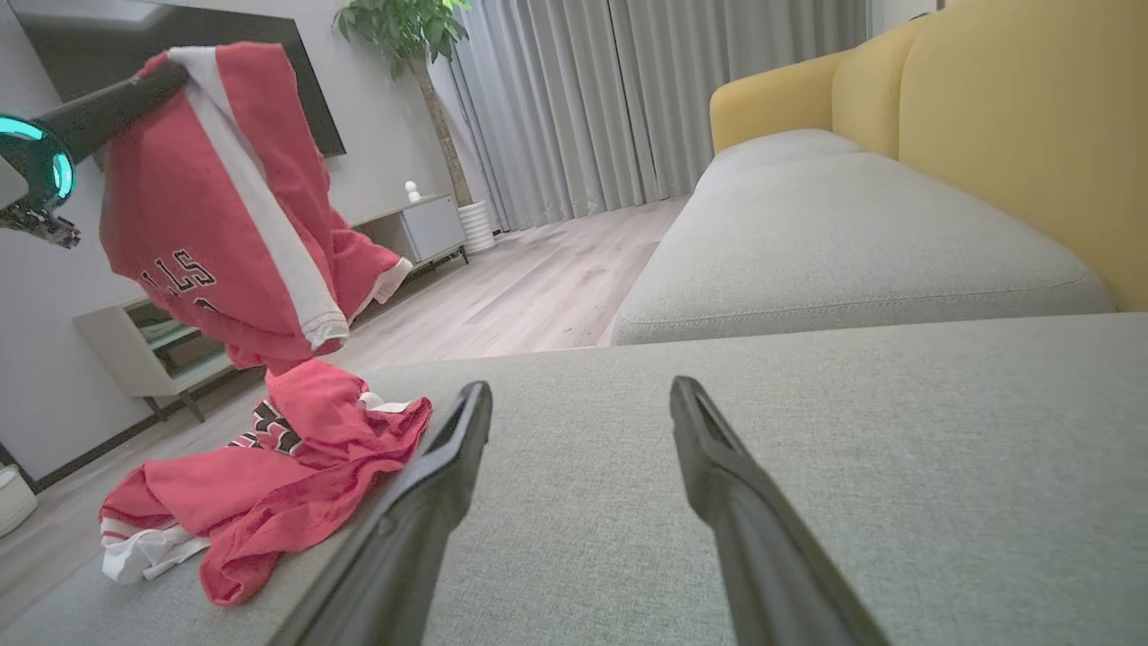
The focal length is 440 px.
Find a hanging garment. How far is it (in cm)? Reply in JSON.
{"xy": [225, 223], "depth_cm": 25.2}
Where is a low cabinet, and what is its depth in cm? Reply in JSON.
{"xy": [430, 223], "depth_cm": 286.3}
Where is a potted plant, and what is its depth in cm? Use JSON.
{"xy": [404, 27], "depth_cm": 282.5}
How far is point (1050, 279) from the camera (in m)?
0.44
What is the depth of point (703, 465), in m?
0.08
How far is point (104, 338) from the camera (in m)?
1.59
